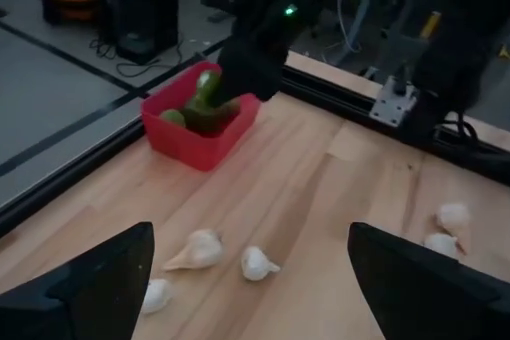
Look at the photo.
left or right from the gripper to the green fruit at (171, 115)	Left.
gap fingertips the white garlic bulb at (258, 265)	0.241 metres.
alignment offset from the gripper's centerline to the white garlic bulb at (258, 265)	0.023 metres right; 0.141 metres down.
